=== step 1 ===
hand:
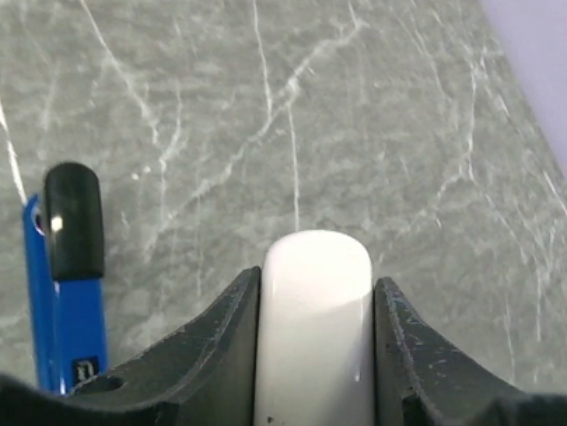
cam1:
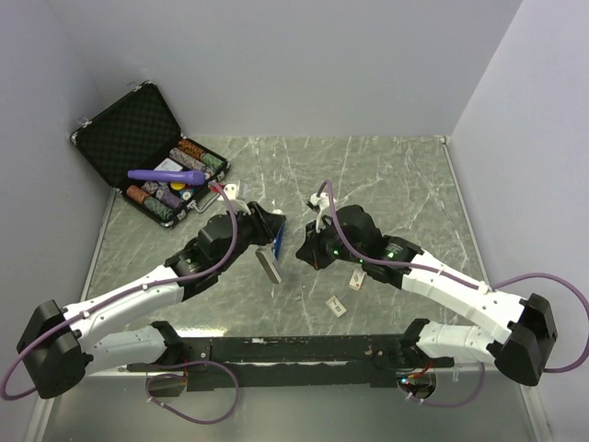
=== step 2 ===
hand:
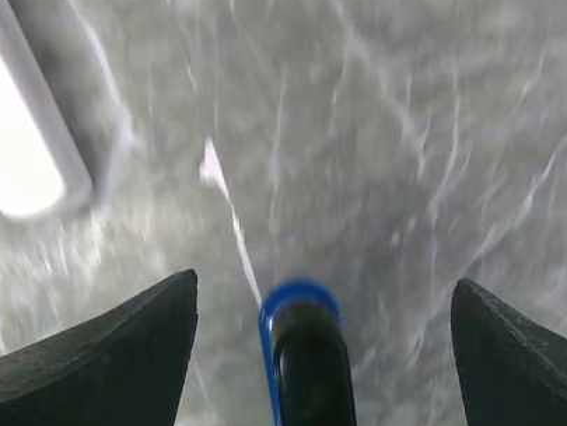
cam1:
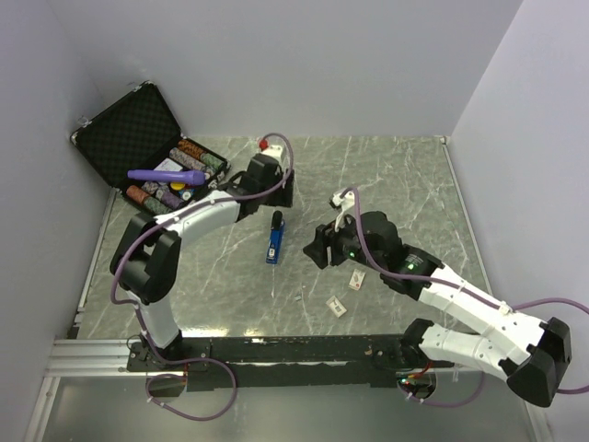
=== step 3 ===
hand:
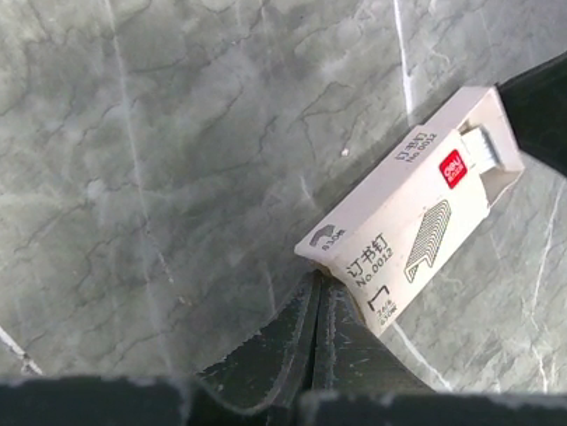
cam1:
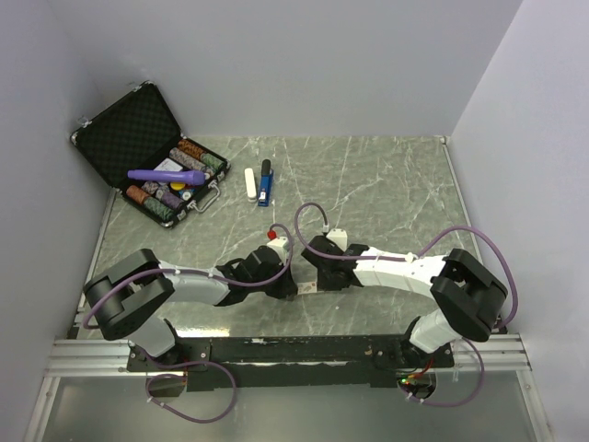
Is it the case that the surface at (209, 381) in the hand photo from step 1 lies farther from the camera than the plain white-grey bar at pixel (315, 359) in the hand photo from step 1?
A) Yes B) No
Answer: B
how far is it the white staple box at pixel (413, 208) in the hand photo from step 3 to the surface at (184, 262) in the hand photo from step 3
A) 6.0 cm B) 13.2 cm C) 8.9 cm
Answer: A
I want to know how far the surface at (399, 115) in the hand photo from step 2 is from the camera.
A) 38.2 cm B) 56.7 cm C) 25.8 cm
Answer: C
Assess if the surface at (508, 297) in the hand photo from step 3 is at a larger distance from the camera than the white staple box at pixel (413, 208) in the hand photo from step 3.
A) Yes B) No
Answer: A
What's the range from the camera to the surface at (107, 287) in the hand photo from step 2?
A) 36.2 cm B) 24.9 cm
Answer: B
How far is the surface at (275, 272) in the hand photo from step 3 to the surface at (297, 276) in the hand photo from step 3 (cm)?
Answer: 0.7 cm
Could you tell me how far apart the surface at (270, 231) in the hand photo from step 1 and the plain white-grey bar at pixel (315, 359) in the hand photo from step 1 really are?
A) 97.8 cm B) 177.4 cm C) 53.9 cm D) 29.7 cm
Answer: D
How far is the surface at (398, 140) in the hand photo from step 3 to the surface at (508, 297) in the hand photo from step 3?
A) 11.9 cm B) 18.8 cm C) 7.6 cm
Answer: C
